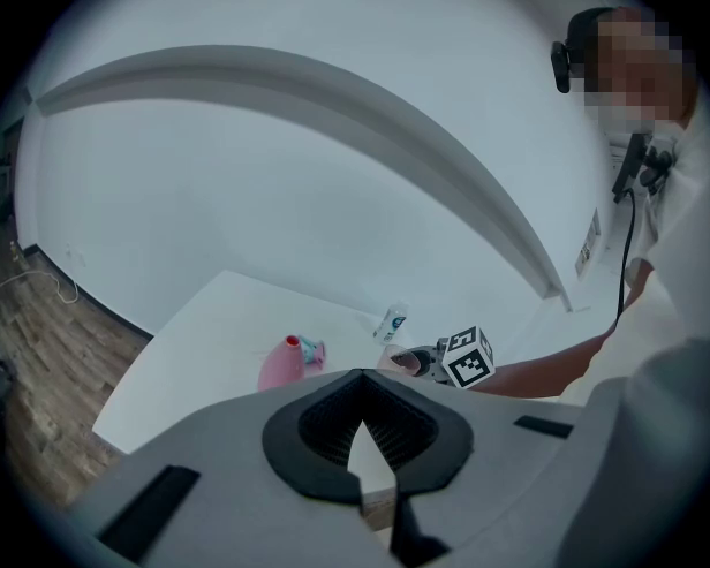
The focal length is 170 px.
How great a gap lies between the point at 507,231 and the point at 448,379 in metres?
0.91

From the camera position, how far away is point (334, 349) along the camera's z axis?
1.602 ft

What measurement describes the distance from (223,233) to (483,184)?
40.65 inches

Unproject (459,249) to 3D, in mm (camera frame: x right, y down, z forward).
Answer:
(480, -161, 715)

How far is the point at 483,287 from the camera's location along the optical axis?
0.83m

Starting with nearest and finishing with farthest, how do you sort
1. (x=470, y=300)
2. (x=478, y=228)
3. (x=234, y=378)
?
(x=234, y=378), (x=478, y=228), (x=470, y=300)

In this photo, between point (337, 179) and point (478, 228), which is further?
point (478, 228)

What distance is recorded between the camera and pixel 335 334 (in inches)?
21.69

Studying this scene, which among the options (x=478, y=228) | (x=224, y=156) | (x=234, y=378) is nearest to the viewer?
(x=234, y=378)

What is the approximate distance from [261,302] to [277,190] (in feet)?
1.25

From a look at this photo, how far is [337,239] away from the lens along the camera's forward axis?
63.6 centimetres

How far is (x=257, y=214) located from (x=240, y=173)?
163mm

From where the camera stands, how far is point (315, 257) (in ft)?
2.14

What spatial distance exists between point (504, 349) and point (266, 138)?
2083 millimetres

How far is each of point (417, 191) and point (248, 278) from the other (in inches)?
28.23

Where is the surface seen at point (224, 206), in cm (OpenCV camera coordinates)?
(-48.0, -28.1, 52.4)

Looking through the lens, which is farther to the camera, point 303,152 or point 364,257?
point 364,257

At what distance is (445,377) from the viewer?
24.7 centimetres

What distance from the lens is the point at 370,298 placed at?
76.4cm

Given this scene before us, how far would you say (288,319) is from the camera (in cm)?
51.4

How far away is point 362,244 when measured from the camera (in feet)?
2.15

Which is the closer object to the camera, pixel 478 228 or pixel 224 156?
pixel 224 156

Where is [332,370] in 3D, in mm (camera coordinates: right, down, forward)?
(-59, 222, 418)
